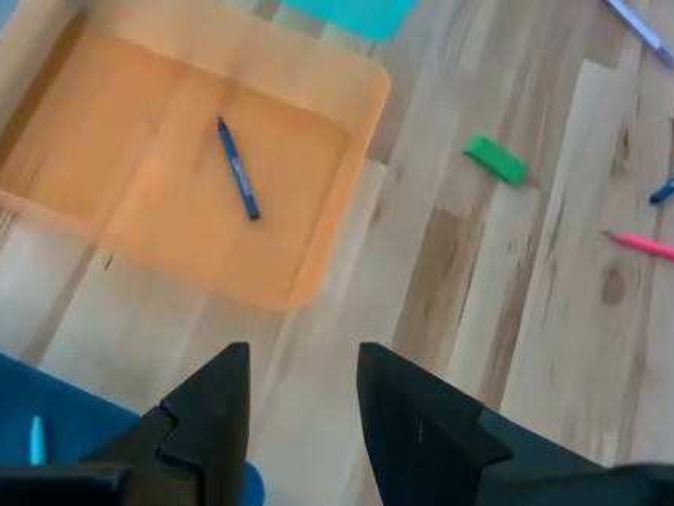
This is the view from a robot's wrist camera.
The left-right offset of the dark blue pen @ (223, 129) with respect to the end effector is 1.8 inches to the left.
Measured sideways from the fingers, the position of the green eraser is 6.5 inches to the right.
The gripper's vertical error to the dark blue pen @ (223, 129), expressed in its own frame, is 1.3 inches up.
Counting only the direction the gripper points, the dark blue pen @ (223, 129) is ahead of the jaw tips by 12.3 inches.
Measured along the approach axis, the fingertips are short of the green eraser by 12.7 inches.
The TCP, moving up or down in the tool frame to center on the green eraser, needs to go 0.8 inches up.
